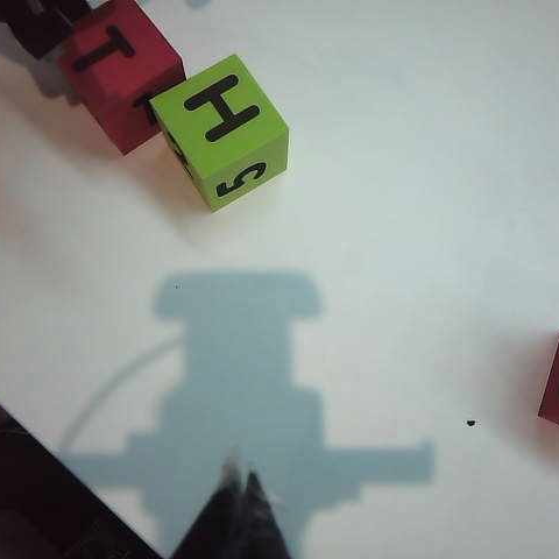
[INFO] measured fingertip distance to the green block: 8 in
